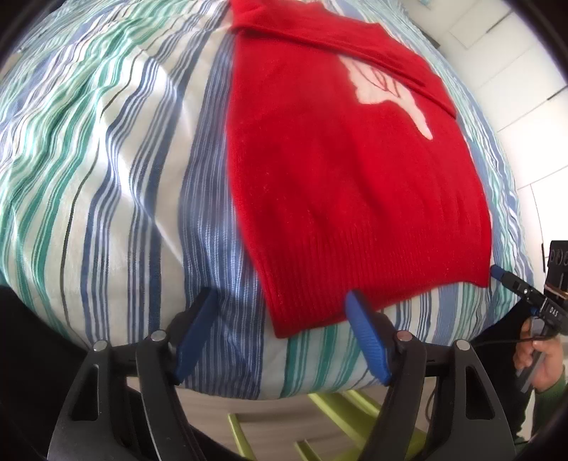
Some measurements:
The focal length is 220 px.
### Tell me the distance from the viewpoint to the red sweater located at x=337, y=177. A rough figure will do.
Approximately 14 cm.

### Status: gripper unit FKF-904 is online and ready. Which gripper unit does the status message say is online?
The gripper unit that is online is FKF-904.

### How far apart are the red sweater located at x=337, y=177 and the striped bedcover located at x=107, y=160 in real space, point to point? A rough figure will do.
Approximately 15 cm.

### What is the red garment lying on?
The red garment is lying on a striped cloth.

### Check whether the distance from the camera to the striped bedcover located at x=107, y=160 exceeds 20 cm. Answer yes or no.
No.

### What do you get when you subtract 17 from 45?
Subtracting 17 from 45 gives 28.

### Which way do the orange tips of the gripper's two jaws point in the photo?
The tips are blue, not orange, and they point toward the top of the photo.

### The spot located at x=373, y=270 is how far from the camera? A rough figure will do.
Approximately 13 cm.

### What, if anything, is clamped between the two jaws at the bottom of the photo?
The jaws are open and nothing is clamped between them.

